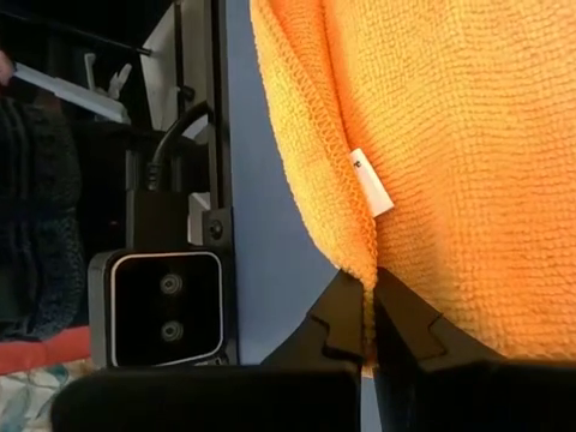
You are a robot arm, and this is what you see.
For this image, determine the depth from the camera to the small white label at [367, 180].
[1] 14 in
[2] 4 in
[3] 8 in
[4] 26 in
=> [2]
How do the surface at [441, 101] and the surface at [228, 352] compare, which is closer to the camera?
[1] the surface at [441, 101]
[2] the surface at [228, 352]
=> [1]
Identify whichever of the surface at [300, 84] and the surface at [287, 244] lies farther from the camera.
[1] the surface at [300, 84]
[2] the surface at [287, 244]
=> [2]
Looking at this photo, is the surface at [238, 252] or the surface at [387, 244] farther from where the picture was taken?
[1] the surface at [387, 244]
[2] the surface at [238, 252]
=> [2]
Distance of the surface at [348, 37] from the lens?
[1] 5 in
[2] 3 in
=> [1]
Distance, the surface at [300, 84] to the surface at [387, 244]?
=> 2 in
